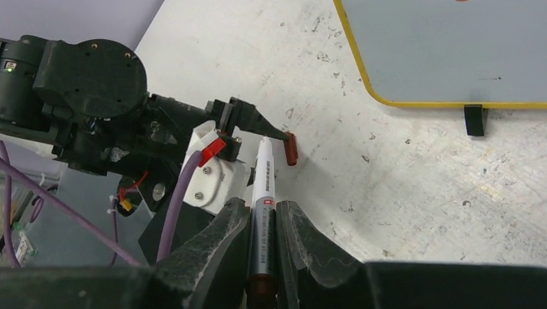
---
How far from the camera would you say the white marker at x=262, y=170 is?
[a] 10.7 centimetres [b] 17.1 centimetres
b
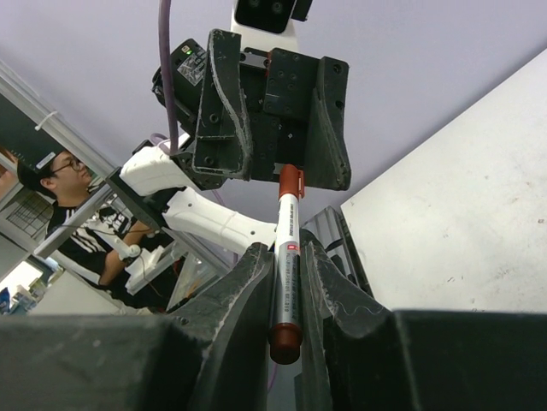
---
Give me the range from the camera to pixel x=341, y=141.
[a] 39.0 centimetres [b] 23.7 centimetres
b
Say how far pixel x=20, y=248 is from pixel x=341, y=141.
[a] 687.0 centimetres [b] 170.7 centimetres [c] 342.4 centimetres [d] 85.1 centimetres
c
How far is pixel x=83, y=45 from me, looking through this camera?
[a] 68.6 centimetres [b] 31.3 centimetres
a
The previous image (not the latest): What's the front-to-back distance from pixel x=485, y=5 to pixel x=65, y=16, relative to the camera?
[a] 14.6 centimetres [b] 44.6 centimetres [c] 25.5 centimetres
b
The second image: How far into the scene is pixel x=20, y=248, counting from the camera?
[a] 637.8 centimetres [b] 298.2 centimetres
b
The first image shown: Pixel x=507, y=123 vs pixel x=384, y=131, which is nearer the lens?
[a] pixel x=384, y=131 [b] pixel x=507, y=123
b
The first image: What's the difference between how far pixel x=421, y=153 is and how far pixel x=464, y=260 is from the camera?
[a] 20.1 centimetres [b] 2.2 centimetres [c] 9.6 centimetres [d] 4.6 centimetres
d
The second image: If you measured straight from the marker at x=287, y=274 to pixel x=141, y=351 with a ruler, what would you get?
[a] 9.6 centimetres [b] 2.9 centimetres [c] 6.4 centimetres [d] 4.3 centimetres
a
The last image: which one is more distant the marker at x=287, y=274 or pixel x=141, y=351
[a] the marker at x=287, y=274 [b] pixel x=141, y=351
a
